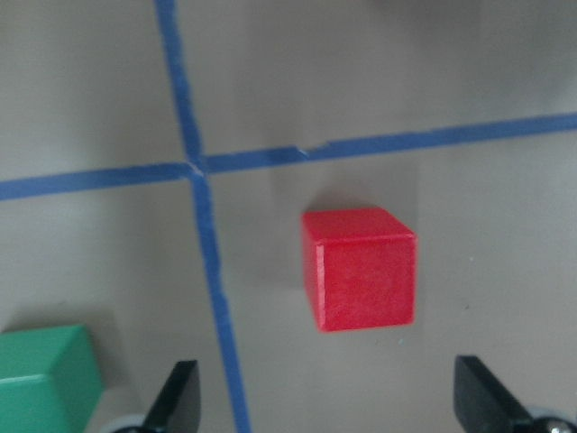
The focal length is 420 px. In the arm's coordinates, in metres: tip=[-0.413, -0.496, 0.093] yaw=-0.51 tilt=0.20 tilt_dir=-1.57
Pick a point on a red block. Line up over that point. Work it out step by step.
Red block: at (359, 252)
Going straight down, the gripper lands at: (295, 269)
Error right in the image ≈ 0.024 m
Error up in the image ≈ 0.031 m
Image right, in the arm's axes = (cos(yaw), sin(yaw)) = (cos(-0.51), sin(-0.51)) = (0.873, -0.488)
Image up, in the arm's axes = (-sin(yaw), cos(yaw)) = (0.488, 0.873)
Move = error right × image right + error up × image up = 0.024 × (0.873, -0.488) + 0.031 × (0.488, 0.873) = (0.036, 0.015) m
New position = tip + move = (-0.413, -0.496) + (0.036, 0.015) = (-0.377, -0.481) m
Distance to move = √(0.036² + 0.015²) = 0.039 m
Lined up to begin with (within 0.02 m)? 0.039 ≥ 0.02, so no
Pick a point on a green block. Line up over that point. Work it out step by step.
Green block: at (50, 385)
Going straight down, the gripper lands at: (295, 269)
Error right in the image ≈ -0.125 m
Error up in the image ≈ -0.034 m
Image right, in the arm's axes = (cos(yaw), sin(yaw)) = (cos(-0.51), sin(-0.51)) = (0.873, -0.488)
Image up, in the arm's axes = (-sin(yaw), cos(yaw)) = (0.488, 0.873)
Move = error right × image right + error up × image up = -0.125 × (0.873, -0.488) + (-0.034) × (0.488, 0.873) = (-0.126, 0.031) m
New position = tip + move = (-0.413, -0.496) + (-0.126, 0.031) = (-0.539, -0.465) m
Distance to move = √((-0.126)² + 0.031²) = 0.130 m
Lined up to begin with (within 0.02 m)? 0.130 ≥ 0.02, so no
